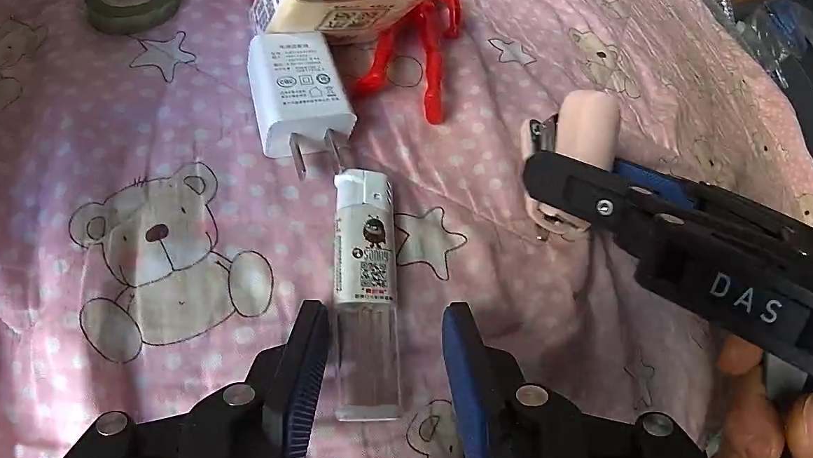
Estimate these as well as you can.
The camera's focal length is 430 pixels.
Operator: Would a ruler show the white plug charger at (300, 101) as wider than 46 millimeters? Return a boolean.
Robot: False
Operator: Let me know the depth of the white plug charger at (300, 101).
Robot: 13.6 centimeters from the camera.
